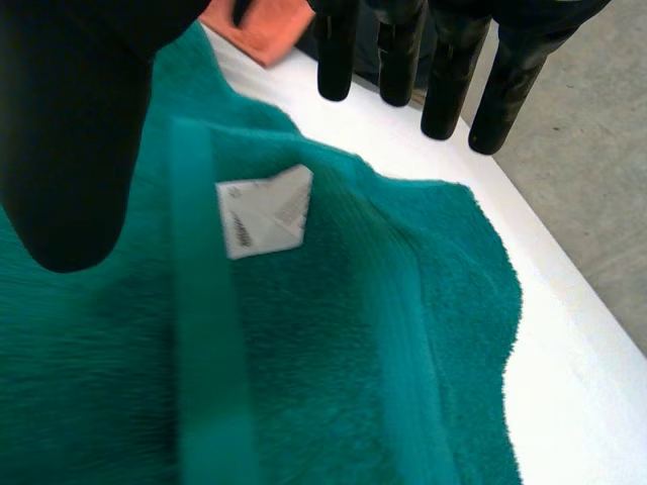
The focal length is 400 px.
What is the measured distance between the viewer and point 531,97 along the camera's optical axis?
65.7 cm

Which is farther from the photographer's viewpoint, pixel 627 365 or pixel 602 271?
pixel 602 271

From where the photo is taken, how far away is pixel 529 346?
315 mm

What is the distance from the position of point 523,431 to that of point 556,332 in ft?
0.530

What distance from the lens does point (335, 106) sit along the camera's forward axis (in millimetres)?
388

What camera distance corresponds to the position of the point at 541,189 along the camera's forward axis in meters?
0.627

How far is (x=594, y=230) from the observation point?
22.22 inches

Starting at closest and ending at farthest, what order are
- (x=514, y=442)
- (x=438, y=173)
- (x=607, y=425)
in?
(x=514, y=442) < (x=607, y=425) < (x=438, y=173)

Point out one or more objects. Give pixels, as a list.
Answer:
- white label (265,211)

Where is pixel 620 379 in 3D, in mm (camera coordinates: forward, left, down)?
(394, -300, 140)

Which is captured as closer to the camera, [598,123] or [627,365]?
[627,365]

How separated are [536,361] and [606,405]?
0.302 ft

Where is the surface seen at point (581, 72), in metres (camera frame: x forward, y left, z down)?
(0.601, -0.399, -0.255)

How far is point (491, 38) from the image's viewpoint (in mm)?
726

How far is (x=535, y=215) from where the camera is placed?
0.620 m

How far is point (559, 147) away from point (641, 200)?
5.44 inches

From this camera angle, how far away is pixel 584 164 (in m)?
0.584

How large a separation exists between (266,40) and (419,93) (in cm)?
25.0
